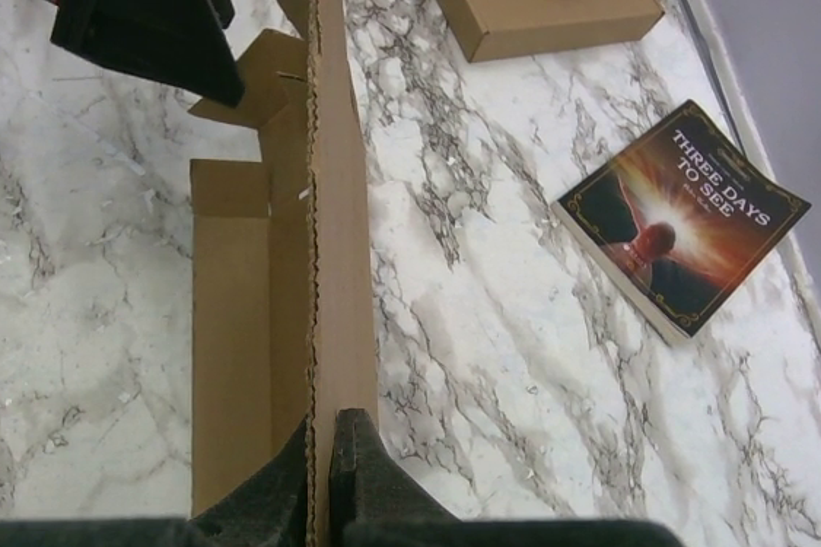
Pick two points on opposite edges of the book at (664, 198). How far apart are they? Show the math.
True size ≈ 14.2 cm
Endpoints: (620, 154), (745, 279)
Size in pixels = √((745 − 620)² + (279 − 154)²) = 177 px
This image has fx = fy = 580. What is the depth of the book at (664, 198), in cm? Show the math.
Depth = focal length × true size / size in pixels = 580 × 14.2 / 177 = 46.5 cm
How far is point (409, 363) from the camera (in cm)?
38.2
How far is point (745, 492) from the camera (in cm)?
42.3
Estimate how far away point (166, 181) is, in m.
0.375
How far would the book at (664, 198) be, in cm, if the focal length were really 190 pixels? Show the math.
Depth = focal length × true size / size in pixels = 190 × 14.2 / 177 = 15.2 cm
